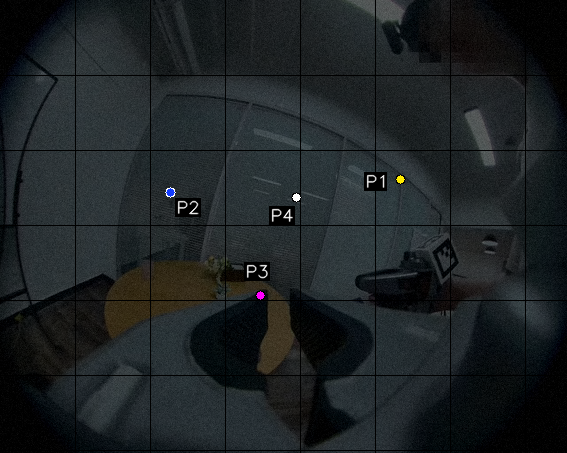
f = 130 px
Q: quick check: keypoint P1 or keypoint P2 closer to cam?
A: Keypoint P2 sits closer.
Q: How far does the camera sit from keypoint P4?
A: Maybe 1.31 m.
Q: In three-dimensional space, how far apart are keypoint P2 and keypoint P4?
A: I'd say 1.26 m.
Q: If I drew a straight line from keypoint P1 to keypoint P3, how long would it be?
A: Somewhere around 2.53 m.
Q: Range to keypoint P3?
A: 0.10 m from the camera.
